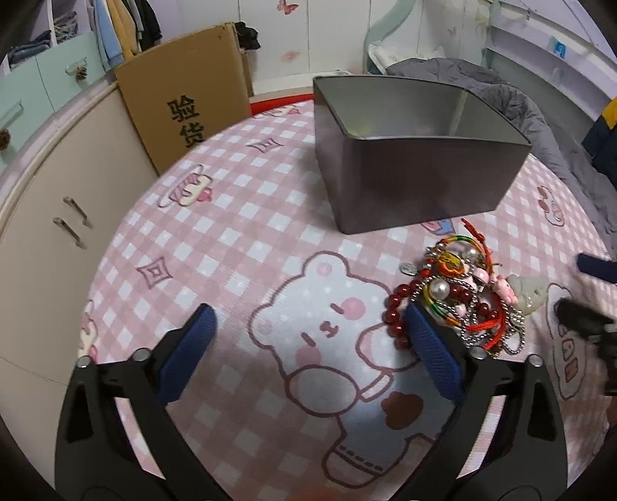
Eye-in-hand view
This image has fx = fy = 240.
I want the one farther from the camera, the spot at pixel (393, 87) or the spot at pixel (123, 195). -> The spot at pixel (123, 195)
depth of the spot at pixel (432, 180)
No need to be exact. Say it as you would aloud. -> Twelve centimetres
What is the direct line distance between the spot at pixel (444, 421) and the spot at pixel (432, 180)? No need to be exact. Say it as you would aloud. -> Thirteen centimetres
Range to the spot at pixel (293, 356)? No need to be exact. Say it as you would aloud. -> Ten centimetres
